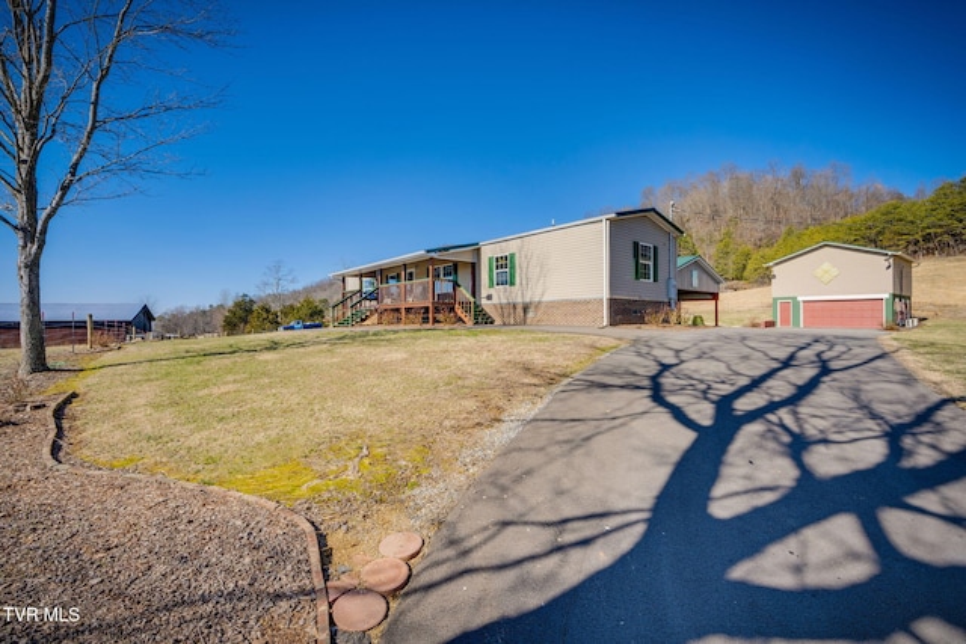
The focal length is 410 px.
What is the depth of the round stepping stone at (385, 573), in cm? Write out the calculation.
Endpoints: (360, 575), (410, 575)
Physical size ≈ 29.6 cm
Size in pixels = 410 - 360 = 50 px
Depth = focal length * physical size / size in pixels = 410 * 29.6 / 50 = 242.7 cm
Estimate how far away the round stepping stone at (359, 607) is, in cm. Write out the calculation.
Endpoints: (330, 610), (388, 610)
Physical size ≈ 30.7 cm
Size in pixels = 388 - 330 = 58 px
Depth = focal length * physical size / size in pixels = 410 * 30.7 / 58 = 217.0 cm
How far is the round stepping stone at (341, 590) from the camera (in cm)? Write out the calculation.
Endpoints: (328, 600), (356, 582)
Physical size ≈ 19.1 cm
Size in pixels = sqrt((356 - 328)^2 + (600 - 582)^2) = 33 px
Depth = focal length * physical size / size in pixels = 410 * 19.1 / 33 = 237.3 cm
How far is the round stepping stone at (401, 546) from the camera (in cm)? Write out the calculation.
Endpoints: (378, 546), (423, 546)
Physical size ≈ 29.2 cm
Size in pixels = 423 - 378 = 45 px
Depth = focal length * physical size / size in pixels = 410 * 29.2 / 45 = 266.0 cm
